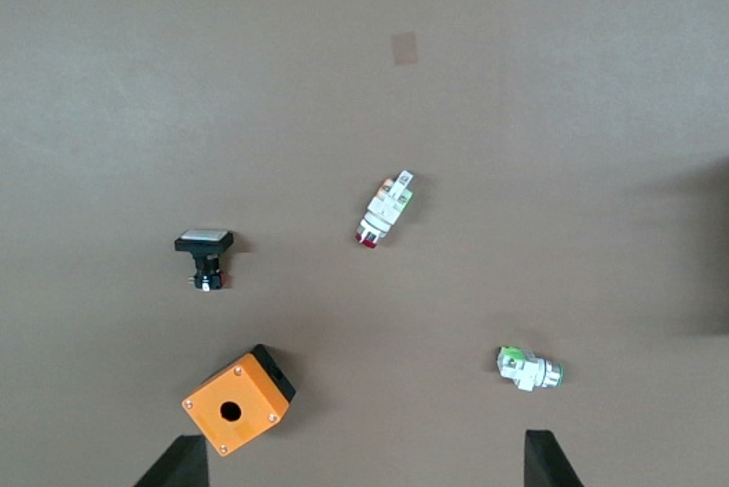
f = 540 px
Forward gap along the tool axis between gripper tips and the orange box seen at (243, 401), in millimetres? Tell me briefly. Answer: Roughly 357 millimeters.
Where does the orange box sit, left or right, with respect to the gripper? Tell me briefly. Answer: Should be left.
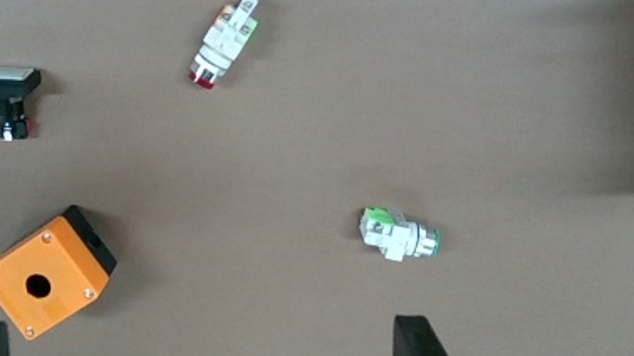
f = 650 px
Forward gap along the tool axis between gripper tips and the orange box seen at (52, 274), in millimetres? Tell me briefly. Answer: Roughly 358 millimeters.
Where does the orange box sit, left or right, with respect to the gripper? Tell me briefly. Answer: Should be left.
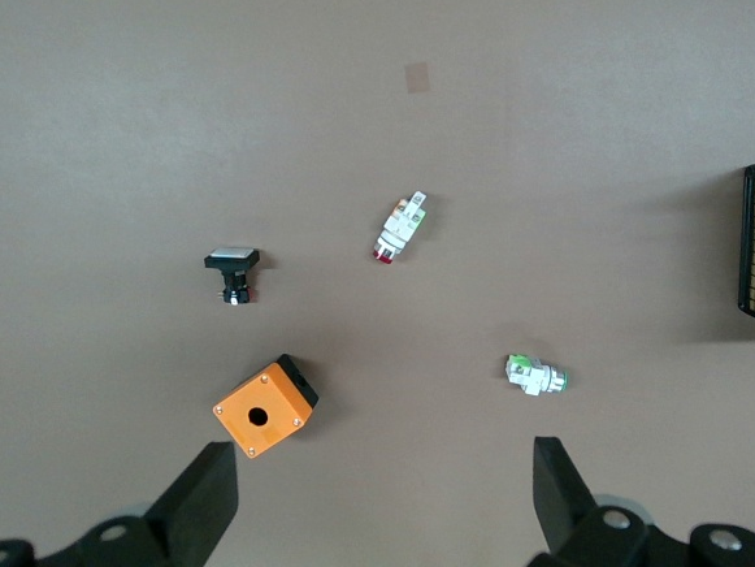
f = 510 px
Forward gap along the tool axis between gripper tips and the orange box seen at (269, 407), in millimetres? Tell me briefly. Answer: Roughly 361 millimeters.
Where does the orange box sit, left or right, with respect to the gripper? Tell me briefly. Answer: Should be left.
